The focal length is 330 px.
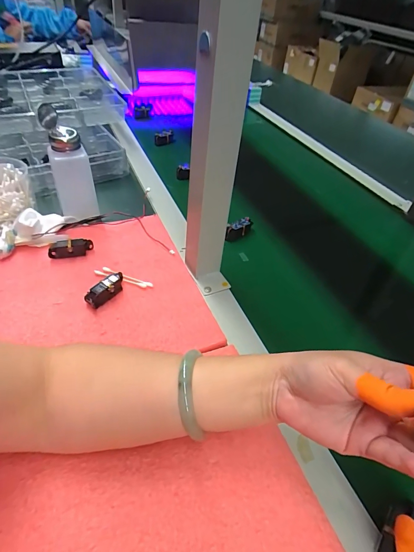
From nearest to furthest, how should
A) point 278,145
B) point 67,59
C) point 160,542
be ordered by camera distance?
point 160,542
point 278,145
point 67,59

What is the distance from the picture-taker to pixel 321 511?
259 millimetres

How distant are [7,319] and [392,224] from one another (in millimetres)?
662

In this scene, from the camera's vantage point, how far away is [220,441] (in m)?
0.293

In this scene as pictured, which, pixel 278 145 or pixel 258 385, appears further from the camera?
pixel 278 145

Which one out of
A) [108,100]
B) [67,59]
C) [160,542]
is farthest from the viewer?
[67,59]

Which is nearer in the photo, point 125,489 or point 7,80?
point 125,489

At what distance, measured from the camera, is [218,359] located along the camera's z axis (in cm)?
27.8

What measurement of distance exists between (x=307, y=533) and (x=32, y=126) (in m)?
0.774

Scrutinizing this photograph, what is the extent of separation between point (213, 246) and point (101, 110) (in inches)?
17.31

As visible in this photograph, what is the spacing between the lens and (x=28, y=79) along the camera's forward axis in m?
0.741

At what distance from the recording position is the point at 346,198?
726mm

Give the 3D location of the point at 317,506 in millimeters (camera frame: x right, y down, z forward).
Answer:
(88, 184, 262)

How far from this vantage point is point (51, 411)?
239 mm

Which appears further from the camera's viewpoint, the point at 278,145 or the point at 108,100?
the point at 278,145

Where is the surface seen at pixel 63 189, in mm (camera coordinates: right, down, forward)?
(-219, -131, 502)

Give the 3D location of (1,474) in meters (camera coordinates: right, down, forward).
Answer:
(-0.163, 0.158, 0.261)

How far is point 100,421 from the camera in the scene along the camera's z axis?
0.808 ft

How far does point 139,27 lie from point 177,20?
0.305 ft

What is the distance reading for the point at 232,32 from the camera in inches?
10.10

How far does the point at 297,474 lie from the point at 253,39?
0.363 metres

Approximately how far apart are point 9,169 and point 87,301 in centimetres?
26.2

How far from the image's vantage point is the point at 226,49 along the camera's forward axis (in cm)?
26.7
